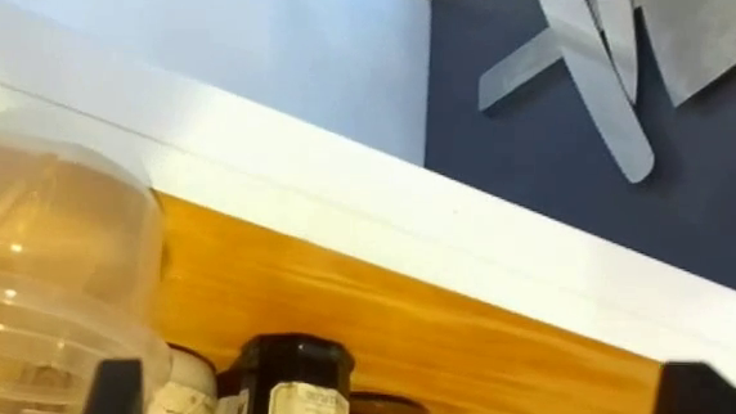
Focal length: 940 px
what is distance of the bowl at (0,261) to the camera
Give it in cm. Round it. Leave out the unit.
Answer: 27
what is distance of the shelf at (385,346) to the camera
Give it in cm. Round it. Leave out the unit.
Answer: 44
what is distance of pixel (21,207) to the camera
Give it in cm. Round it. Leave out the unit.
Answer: 28
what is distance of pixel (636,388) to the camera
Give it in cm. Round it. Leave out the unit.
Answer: 47
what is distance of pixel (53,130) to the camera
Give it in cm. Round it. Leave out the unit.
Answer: 31
